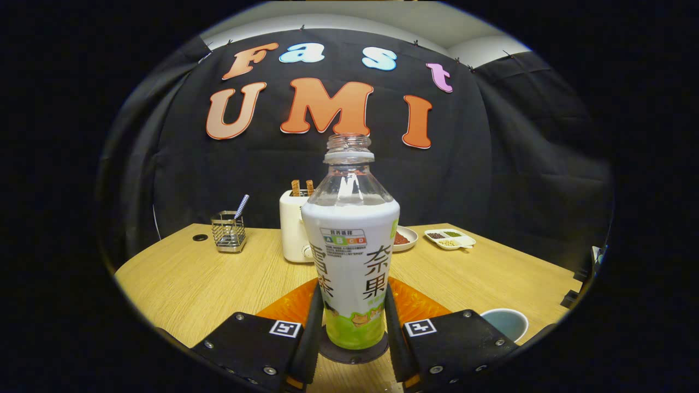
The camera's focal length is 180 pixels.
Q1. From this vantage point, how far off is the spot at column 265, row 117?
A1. Maybe 52.2cm.

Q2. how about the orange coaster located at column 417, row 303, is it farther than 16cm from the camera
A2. Nope

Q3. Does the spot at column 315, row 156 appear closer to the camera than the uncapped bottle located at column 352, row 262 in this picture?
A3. Nope

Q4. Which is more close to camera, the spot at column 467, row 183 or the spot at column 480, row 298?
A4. I'd say the spot at column 480, row 298.

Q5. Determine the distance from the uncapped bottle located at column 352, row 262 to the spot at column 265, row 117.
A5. Estimated: 67.0cm.

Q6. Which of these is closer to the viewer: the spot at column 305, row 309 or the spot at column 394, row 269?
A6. The spot at column 305, row 309 is closest.

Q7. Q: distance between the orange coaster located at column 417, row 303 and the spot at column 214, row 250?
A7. Close to 46.0cm.

